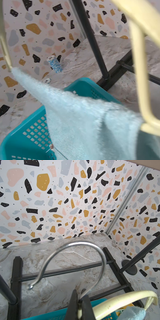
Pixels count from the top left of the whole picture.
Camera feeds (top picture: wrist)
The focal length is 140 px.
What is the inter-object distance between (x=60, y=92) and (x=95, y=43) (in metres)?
0.272

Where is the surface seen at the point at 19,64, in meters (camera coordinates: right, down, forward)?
(-0.260, -0.058, 0.721)

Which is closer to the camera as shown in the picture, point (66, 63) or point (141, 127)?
point (141, 127)

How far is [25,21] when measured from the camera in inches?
27.59

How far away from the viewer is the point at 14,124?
56.8 centimetres

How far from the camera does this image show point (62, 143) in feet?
0.891

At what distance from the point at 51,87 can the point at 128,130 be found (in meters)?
0.117

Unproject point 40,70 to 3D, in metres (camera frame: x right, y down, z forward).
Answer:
(-0.188, -0.041, 0.783)

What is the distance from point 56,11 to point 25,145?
0.609 m

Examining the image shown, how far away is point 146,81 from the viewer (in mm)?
61

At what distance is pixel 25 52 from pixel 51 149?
0.469 meters

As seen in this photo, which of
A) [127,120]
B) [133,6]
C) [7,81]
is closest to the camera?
[133,6]

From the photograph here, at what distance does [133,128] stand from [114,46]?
0.630 metres

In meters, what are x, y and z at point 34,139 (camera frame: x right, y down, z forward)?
(-0.116, 0.151, 0.395)

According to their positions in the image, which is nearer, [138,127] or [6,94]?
[138,127]

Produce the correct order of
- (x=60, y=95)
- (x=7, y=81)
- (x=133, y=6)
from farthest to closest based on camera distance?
(x=7, y=81)
(x=60, y=95)
(x=133, y=6)

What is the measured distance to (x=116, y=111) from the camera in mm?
85

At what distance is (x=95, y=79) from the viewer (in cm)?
54.4

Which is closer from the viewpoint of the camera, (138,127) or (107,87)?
(138,127)

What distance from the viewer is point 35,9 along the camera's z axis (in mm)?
714

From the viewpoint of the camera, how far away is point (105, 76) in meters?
0.461

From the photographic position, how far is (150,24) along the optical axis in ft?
0.162
